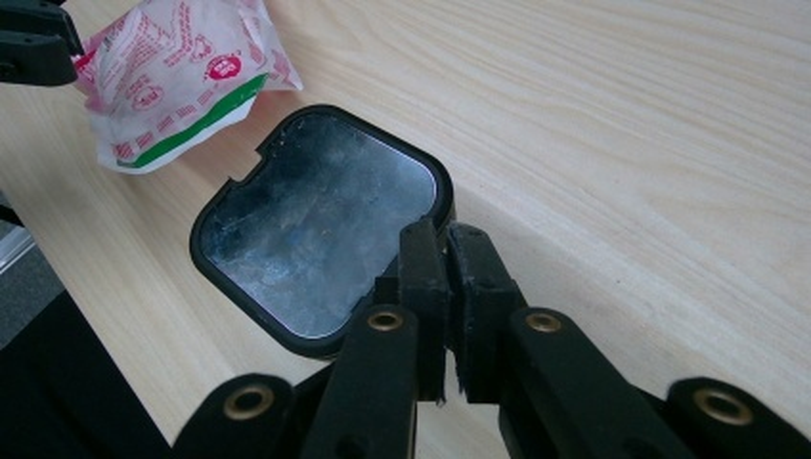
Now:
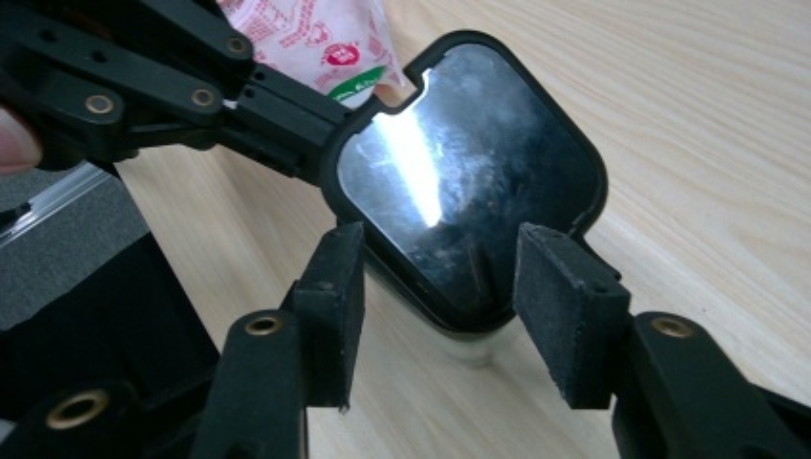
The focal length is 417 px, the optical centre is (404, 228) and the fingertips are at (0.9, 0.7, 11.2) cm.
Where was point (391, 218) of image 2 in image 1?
[237, 265]
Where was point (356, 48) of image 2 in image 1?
[238, 58]
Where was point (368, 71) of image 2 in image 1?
[250, 81]
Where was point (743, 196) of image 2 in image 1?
[649, 156]
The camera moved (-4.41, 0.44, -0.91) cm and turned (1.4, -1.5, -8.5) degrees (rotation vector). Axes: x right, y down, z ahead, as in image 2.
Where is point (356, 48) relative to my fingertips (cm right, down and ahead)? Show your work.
In image 1: (238, 58)
Lens distortion: small
Corrected for the turn = (238, 58) rotated by (-1.4, 1.5, 8.5) degrees = (278, 50)
Disparity in x = 278 − 356 = -78 px
Pixels from centre = 278 − 404 = -126 px
Depth = (focal length × move right − pixels from centre × move ahead) ÷ disparity = (417 × (-4.41) − (-126) × (-0.91)) ÷ (-78) = (-1838.97 − 114.66) ÷ (-78) = -1953.63 ÷ (-78) = 25.0 cm
Right of the camera = (x − centre x) × depth ÷ focal length = (356 − 404) × 25.0 ÷ 417 = -2.9 cm
Down from the camera = (y − centre y) × depth ÷ focal length = (48 − 228) × 25.0 ÷ 417 = -10.8 cm
From the fingertips = (right, down, depth) − fingertips = (-2.9, -10.8, 25.0) − (0.9, 0.7, 11.2) = (-3.8, -11.5, 13.8) cm
Between the fingers? no
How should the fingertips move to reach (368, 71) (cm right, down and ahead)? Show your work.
In image 1: (250, 81)
Lens distortion: small
Corrected for the turn = (250, 81) rotated by (-1.4, 1.5, 8.5) degrees = (286, 74)
Disparity in x = 286 − 368 = -82 px
Pixels from centre = 286 − 404 = -118 px
Depth = (focal length × move right − pixels from centre × move ahead) ÷ disparity = (417 × (-4.41) − (-118) × (-0.91)) ÷ (-82) = (-1838.97 − 107.38) ÷ (-82) = -1946.35 ÷ (-82) = 23.7 cm
Right of the camera = (x − centre x) × depth ÷ focal length = (368 − 404) × 23.7 ÷ 417 = -2.0 cm
Down from the camera = (y − centre y) × depth ÷ focal length = (71 − 228) × 23.7 ÷ 417 = -8.9 cm
From the fingertips = (right, down, depth) − fingertips = (-2.0, -8.9, 23.7) − (0.9, 0.7, 11.2) = (-2.9, -9.6, 12.5) cm
Between the fingers? no
